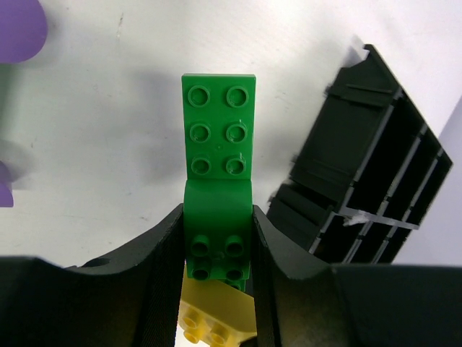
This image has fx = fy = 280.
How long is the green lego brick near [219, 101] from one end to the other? 4.7 centimetres
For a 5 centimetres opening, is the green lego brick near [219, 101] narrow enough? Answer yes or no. Yes
